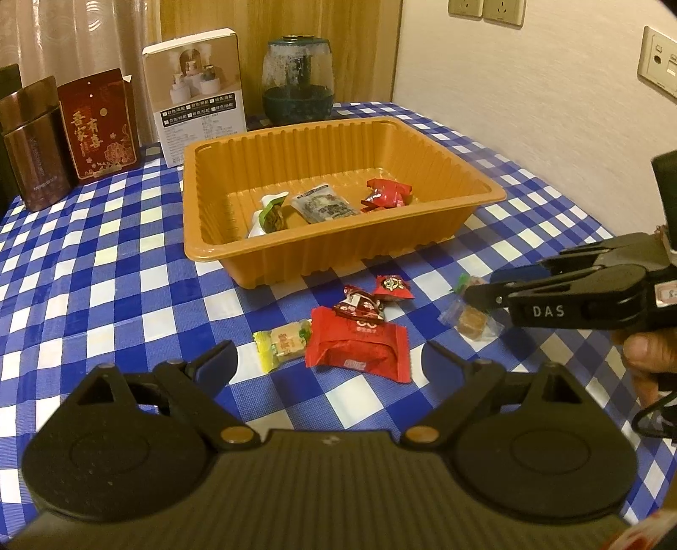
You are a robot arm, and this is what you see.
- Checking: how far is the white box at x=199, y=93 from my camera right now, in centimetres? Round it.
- 36 cm
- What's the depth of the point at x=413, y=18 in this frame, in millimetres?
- 512 mm
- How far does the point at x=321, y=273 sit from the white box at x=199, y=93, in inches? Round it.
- 12 in
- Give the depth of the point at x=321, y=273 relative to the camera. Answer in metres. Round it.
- 0.26 m
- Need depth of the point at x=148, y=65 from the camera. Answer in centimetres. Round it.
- 30 cm
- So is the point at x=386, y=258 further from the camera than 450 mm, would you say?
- no
